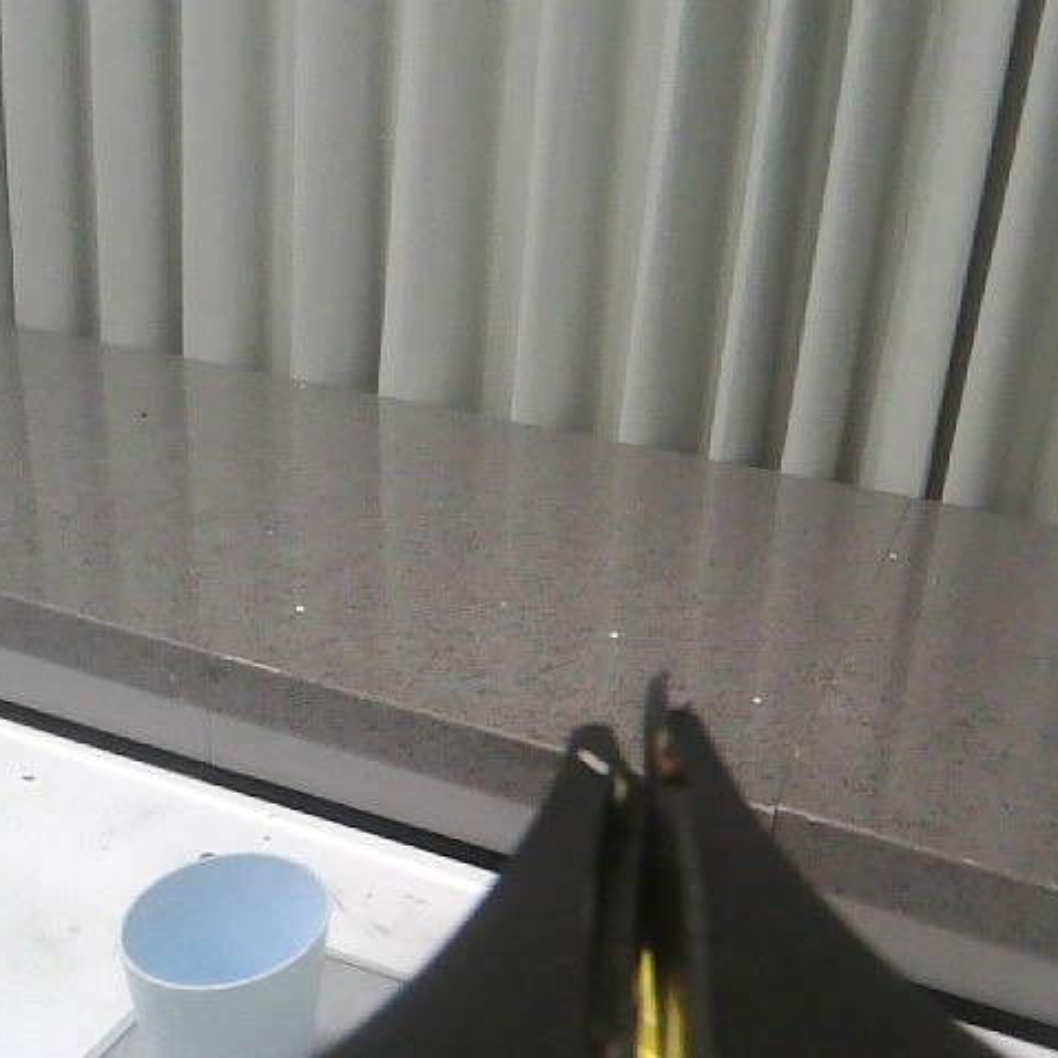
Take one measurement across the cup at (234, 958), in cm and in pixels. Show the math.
Real size ≈ 6.9 cm
Opposite edges: (125, 958), (322, 958)
Size in pixels = 322 - 125 = 197 px
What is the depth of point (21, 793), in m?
0.68
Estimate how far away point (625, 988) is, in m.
0.08
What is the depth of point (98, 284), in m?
1.49
